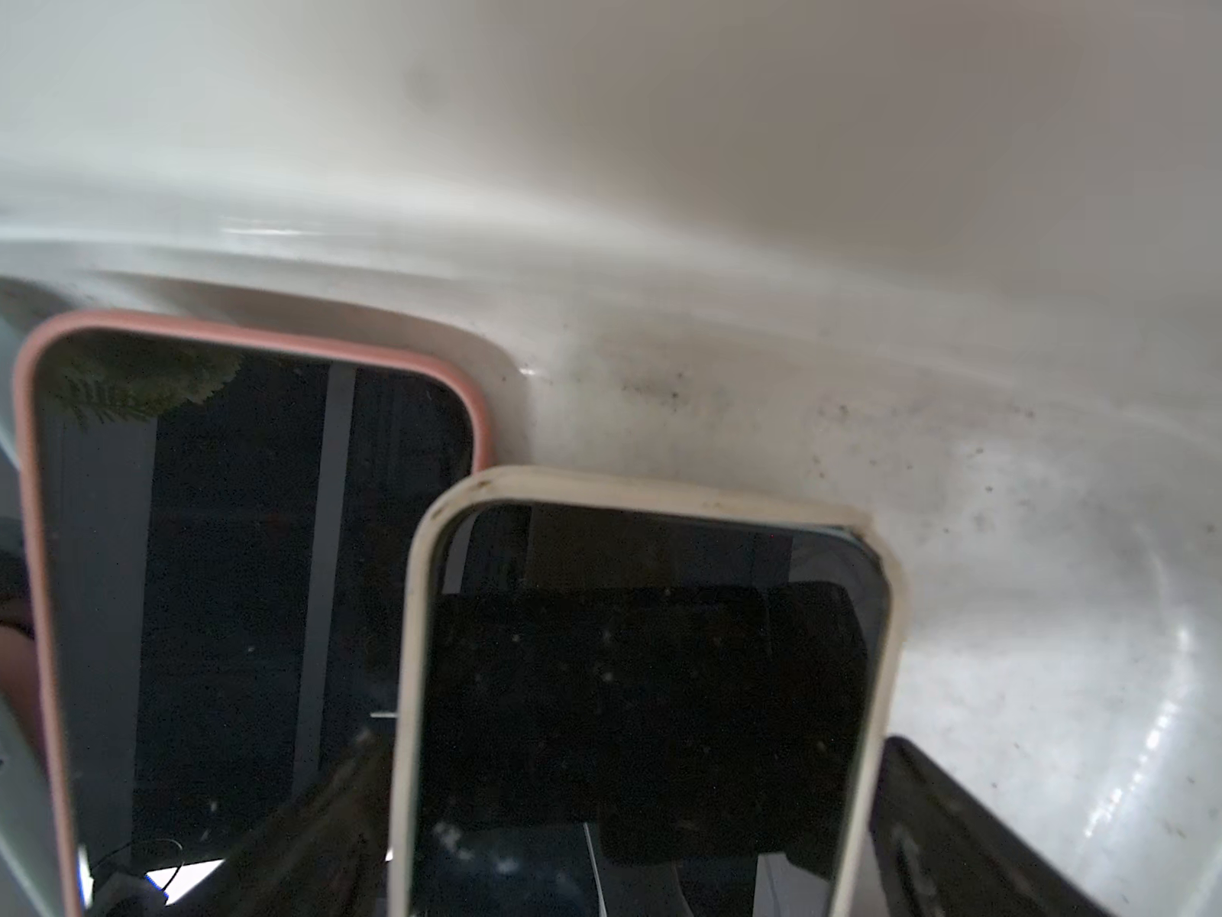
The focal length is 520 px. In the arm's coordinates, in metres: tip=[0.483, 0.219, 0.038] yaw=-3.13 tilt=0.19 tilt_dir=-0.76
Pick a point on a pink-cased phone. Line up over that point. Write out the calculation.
Pink-cased phone: pixel (159, 326)
Spot straight below the gripper: (632, 755)
Error right in the image ≈ -0.077 m
Error up in the image ≈ 0.072 m
Image right, in the arm's axes = (cos(yaw), sin(yaw)) = (cos(-3.13), sin(-3.13)) = (-1.000, -0.012)
Image up, in the arm's axes = (-sin(yaw), cos(yaw)) = (0.012, -1.000)
Move = error right × image right + error up × image up = -0.077 × (-1.000, -0.012) + 0.072 × (0.012, -1.000) = (0.078, -0.071) m
New position = tip + move = (0.483, 0.219) + (0.078, -0.071) = (0.561, 0.148) m
Distance to move = √(0.078² + (-0.071)²) = 0.105 m
Lined up before moving (within 0.02 m)? 0.105 ≥ 0.02, so no
